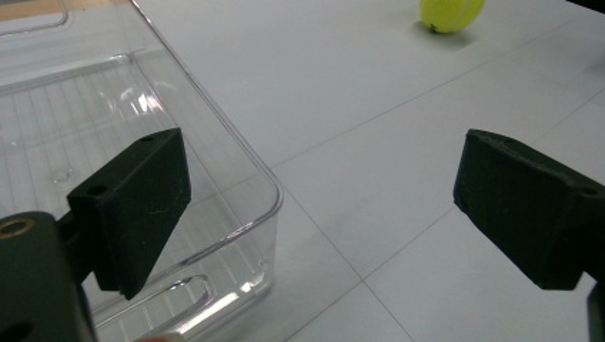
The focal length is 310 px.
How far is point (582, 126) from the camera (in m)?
0.271
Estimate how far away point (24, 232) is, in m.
0.058
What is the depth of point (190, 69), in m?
0.275
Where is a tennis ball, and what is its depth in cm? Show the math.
Pixel: (445, 14)
Edge pixels: (421, 16), (475, 16)
Apparent size = 475 − 421 = 54 px
Actual size ≈ 5.5 cm
Depth = focal length × actual size / apparent size = 310 × 5.5 / 54 = 31.6 cm
